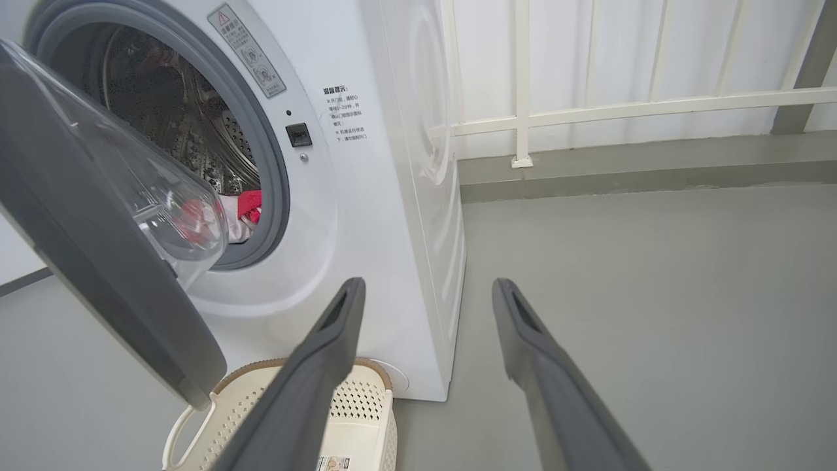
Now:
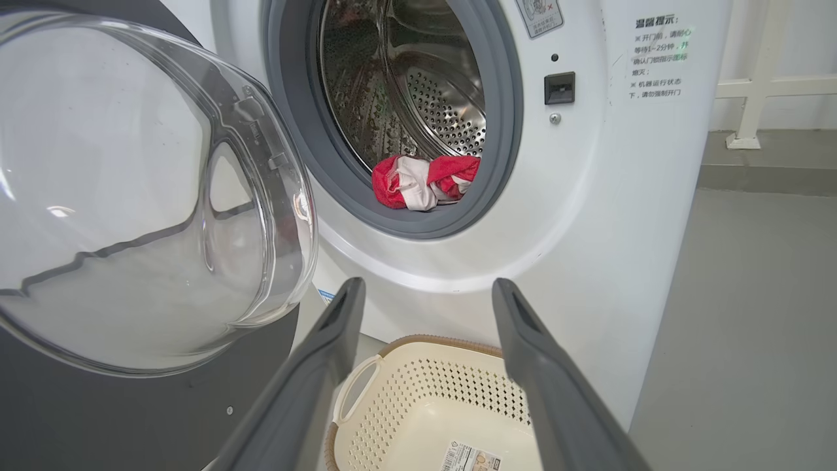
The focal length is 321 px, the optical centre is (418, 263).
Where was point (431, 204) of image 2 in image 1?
[246, 235]
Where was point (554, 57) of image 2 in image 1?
[288, 112]
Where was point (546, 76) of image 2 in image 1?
[286, 126]
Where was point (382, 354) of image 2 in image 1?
[216, 391]
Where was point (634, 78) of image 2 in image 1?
[336, 127]
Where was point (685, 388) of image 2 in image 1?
[489, 353]
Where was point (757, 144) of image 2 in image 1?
[530, 163]
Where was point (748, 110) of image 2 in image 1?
[519, 139]
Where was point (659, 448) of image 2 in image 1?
[473, 405]
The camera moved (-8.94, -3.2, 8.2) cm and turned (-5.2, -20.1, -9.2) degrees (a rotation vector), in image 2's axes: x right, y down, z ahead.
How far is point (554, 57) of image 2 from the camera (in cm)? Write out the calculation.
Same point in image 1: (288, 112)
Lens distortion: small
With the camera's turn undone = (288, 112) rotated by (5.2, 20.1, 9.2) degrees = (431, 76)
Shift in x = 431 - 554 = -123 px
Pixels from centre = 431 - 418 = 13 px
Depth = (focal length * move right - pixels from centre * move ahead) / shift = (321 * (-8.94) - 13 * 8.2) / (-123) = (-2869.74 - 106.6) / (-123) = -2976.34 / (-123) = 24.2 cm
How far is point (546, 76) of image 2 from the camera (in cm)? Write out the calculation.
Same point in image 1: (286, 126)
Lens distortion: small
With the camera's turn undone = (286, 126) rotated by (5.2, 20.1, 9.2) degrees = (427, 90)
Shift in x = 427 - 546 = -119 px
Pixels from centre = 427 - 418 = 9 px
Depth = (focal length * move right - pixels from centre * move ahead) / shift = (321 * (-8.94) - 9 * 8.2) / (-119) = (-2869.74 - 73.8) / (-119) = -2943.54 / (-119) = 24.7 cm
